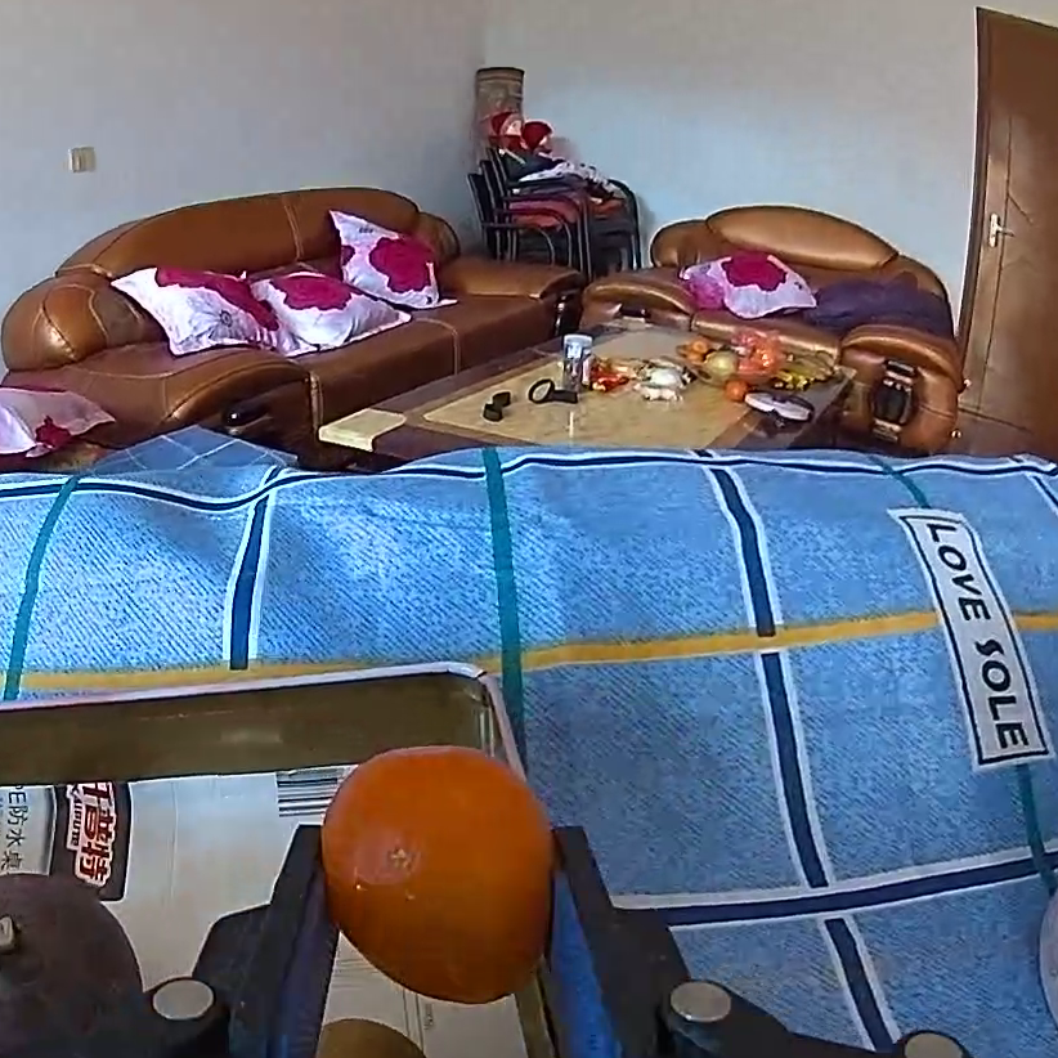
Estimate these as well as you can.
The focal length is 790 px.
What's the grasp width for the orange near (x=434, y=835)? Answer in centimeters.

The orange near (x=434, y=835): about 3.1 cm.

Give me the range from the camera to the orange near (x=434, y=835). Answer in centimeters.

The depth is 10.3 cm.

